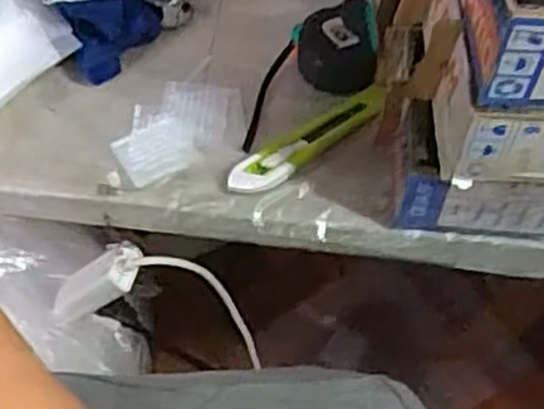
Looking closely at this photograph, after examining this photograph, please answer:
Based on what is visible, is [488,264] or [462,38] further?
[488,264]

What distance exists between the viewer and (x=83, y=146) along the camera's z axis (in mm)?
663

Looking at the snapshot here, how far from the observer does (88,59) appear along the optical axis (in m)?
0.697

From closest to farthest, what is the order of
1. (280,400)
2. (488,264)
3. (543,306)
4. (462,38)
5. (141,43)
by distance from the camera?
1. (280,400)
2. (462,38)
3. (488,264)
4. (141,43)
5. (543,306)

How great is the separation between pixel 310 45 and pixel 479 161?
224 mm

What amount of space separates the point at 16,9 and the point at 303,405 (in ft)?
1.483

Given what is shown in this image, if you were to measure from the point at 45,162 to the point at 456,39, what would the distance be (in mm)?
342

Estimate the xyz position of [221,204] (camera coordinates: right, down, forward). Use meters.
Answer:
(-0.040, 0.000, 0.637)

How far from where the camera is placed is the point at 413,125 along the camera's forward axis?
0.619 metres

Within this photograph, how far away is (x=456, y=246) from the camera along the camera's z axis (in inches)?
24.68

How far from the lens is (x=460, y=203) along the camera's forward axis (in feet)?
1.879

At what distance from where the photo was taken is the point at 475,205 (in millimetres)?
575

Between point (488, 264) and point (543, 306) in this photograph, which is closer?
point (488, 264)

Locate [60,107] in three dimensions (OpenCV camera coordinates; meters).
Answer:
(-0.183, -0.084, 0.686)

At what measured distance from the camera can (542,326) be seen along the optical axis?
1422mm

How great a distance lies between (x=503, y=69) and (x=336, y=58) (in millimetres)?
251

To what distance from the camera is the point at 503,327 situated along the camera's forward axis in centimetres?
144.9

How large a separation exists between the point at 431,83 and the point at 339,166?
12.1 cm

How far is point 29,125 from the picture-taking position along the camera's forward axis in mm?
677

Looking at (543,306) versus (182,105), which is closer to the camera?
(182,105)

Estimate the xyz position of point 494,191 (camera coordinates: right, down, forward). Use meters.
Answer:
(0.152, -0.009, 0.555)

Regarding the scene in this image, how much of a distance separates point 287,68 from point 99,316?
29.8cm

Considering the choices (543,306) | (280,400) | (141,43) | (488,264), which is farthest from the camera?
(543,306)
